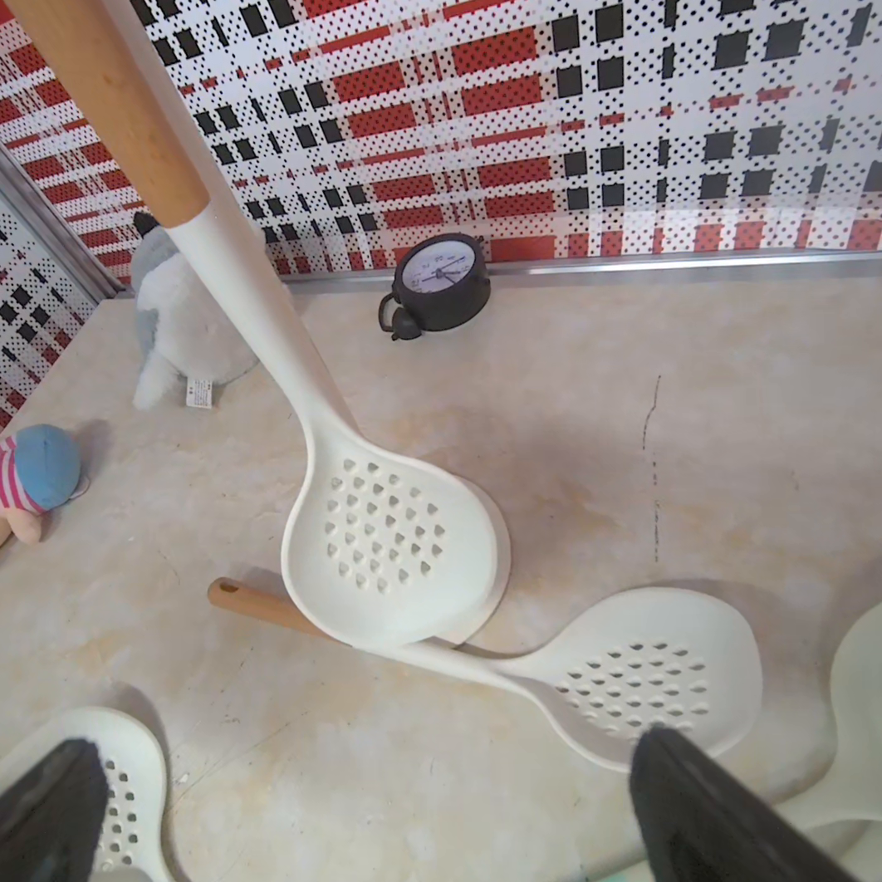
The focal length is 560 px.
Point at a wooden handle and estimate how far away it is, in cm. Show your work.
Position in the image: (105, 66)
Edges: (77, 103), (135, 63)
Apparent size = sqrt((135 - 77)^2 + (103 - 63)^2) = 70 px
Real size ≈ 1.9 cm
Distance from the camera = focal length * real size / apparent size = 560 * 1.9 / 70 = 15.2 cm
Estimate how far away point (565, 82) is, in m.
0.448
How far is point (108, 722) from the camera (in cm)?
41.6
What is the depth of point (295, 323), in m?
0.213
